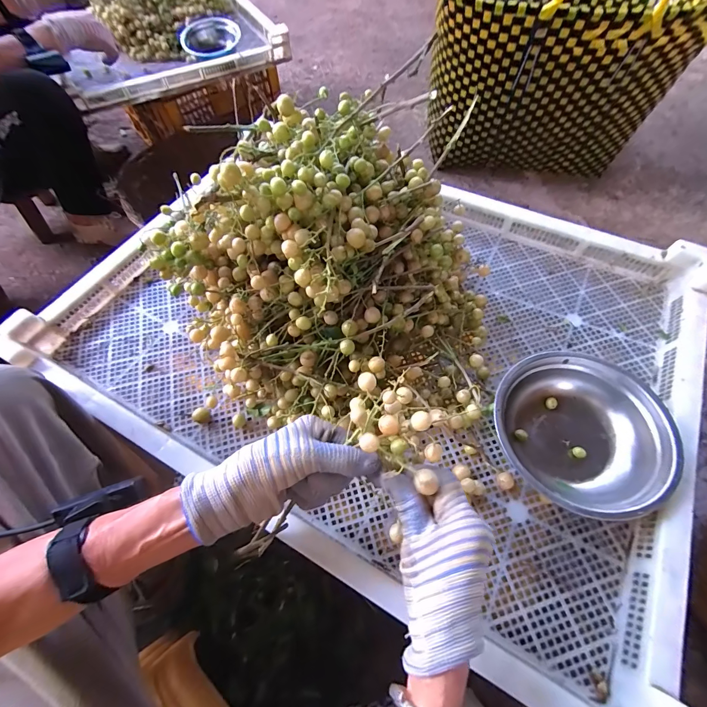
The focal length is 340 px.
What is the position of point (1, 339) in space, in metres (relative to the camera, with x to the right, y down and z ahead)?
(-0.452, -0.018, 0.440)

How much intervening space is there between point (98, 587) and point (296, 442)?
0.189m

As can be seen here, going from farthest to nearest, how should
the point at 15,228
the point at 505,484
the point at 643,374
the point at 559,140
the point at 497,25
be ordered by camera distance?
the point at 15,228
the point at 559,140
the point at 497,25
the point at 643,374
the point at 505,484

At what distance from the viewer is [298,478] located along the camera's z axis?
277mm

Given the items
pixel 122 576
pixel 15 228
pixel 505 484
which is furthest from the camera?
pixel 15 228

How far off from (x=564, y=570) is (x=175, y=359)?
1.773 ft

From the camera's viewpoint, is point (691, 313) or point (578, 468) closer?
point (578, 468)

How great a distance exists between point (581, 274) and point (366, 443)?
48.1 cm

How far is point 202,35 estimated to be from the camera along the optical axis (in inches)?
40.04

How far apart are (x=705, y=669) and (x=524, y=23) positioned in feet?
4.228

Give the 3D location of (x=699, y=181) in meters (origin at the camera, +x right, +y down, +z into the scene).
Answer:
(1.157, -0.577, 1.147)

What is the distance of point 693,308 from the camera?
0.459 m

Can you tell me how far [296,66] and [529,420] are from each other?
6.864ft

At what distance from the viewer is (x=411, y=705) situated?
0.229 m

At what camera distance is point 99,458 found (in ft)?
1.321

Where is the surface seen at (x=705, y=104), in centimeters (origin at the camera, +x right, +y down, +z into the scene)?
(140.8, -99.3, 136.9)

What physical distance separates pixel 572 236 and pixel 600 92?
0.661 m

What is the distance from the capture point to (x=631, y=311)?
1.652 ft

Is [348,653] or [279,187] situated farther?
[348,653]

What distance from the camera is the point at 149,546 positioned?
26.8cm

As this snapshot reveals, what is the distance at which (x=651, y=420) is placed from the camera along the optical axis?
374 millimetres

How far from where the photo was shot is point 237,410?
449mm
